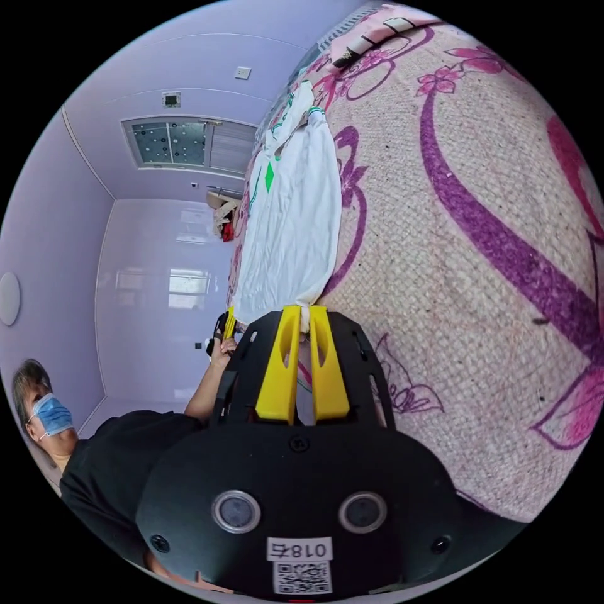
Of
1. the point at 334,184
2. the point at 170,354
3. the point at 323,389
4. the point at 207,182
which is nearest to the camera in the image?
the point at 323,389

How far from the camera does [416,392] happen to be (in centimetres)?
6.4

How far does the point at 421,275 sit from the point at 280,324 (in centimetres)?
7.6

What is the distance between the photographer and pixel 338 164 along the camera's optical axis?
0.126m

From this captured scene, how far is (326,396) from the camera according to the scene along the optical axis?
64 millimetres

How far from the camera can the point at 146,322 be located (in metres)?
1.730

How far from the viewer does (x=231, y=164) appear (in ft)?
4.007

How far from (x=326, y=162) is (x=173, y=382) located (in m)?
2.828

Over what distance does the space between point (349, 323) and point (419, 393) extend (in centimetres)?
5.2

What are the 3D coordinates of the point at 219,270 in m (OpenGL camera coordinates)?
(-1.077, 0.468, -2.070)

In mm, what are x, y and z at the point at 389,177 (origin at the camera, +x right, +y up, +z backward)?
(49, 76, -80)

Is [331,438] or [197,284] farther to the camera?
[197,284]

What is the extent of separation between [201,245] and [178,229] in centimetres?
39.3

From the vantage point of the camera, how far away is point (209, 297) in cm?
205.6

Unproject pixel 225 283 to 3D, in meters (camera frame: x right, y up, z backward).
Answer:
(-1.011, 0.313, -2.136)

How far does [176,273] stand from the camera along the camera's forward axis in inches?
72.67

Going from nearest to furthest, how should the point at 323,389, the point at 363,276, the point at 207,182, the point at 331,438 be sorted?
the point at 331,438
the point at 323,389
the point at 363,276
the point at 207,182

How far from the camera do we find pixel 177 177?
1258 mm

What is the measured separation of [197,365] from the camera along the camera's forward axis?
6.782ft

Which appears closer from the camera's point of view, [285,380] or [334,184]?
[285,380]

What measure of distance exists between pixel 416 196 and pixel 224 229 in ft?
7.024

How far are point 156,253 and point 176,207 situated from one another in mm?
643

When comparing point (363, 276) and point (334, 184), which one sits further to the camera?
point (334, 184)
